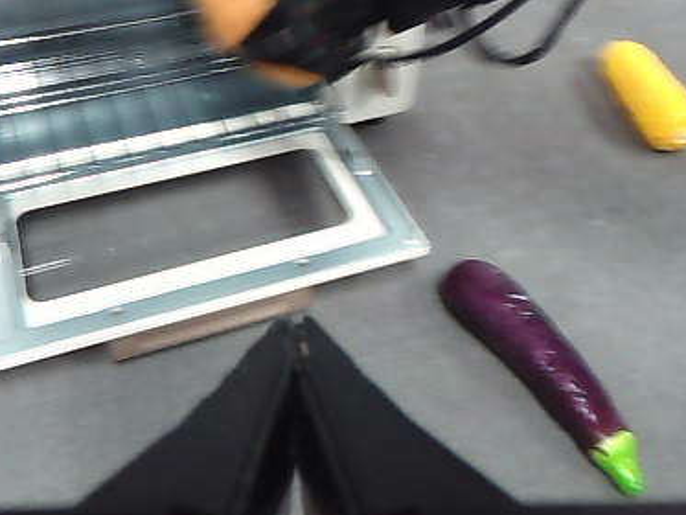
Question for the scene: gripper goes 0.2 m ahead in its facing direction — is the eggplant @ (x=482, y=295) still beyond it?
yep
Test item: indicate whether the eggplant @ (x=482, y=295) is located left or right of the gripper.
right
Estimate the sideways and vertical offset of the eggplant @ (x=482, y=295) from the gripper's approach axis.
0.120 m to the right, 0.187 m down
